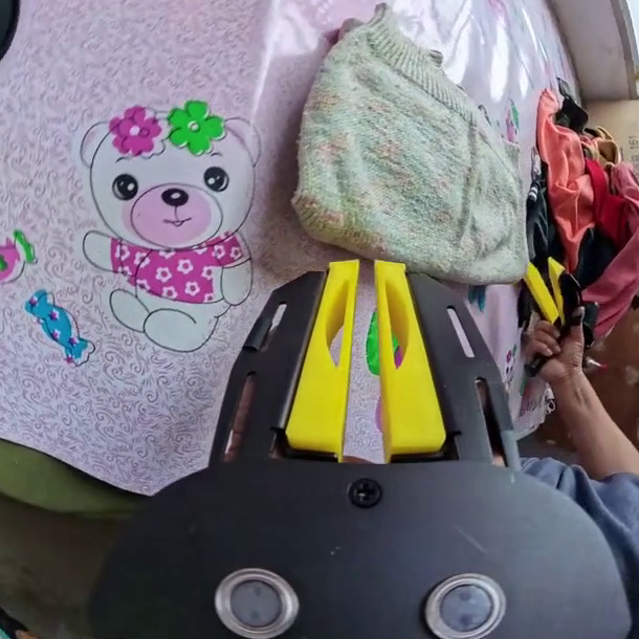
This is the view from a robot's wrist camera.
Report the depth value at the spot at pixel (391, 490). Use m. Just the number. 0.052
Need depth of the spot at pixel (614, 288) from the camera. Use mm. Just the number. 554
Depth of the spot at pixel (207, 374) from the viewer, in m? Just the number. 0.208
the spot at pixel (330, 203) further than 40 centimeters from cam No
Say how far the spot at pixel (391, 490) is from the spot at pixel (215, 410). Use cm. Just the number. 18.8
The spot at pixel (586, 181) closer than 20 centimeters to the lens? No
